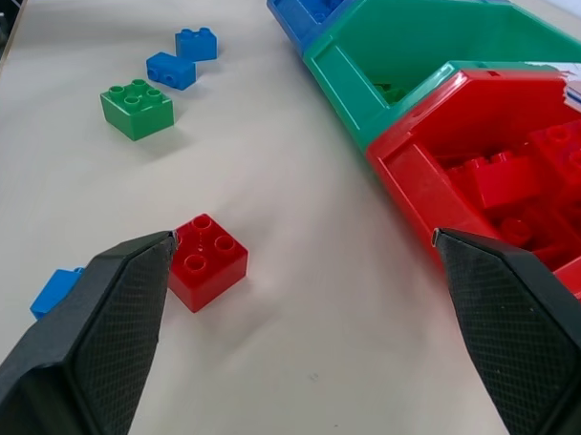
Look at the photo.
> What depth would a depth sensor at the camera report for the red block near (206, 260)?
158 millimeters.
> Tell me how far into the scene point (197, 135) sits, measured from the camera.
249 millimeters.
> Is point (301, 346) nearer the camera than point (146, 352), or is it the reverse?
Point (146, 352).
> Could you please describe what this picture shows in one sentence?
A gripper is above a pale tabletop with scattered red, green and blue toy bricks, beside a row of coloured bins.
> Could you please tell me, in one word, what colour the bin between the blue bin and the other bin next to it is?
Green
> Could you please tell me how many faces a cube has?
Six faces
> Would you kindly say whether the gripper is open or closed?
The gripper is open.
